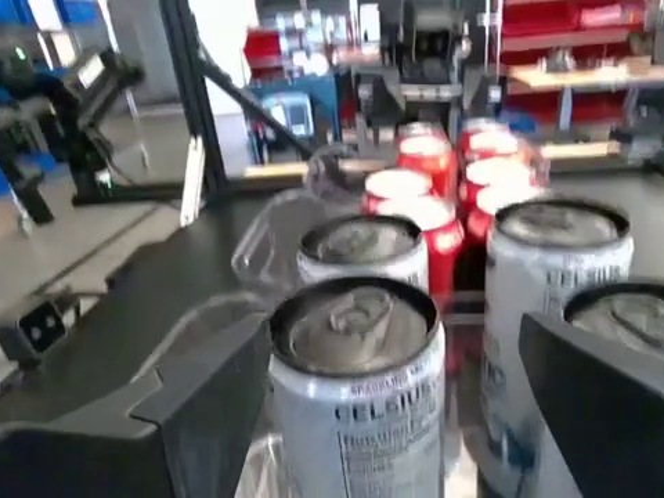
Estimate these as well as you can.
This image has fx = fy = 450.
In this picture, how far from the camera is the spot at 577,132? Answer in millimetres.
Approx. 3090 mm

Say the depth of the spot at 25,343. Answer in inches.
Approx. 15.8 in

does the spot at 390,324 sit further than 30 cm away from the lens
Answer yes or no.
No

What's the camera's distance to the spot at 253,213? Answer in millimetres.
Approx. 721 mm

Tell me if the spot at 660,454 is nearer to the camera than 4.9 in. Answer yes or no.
Yes

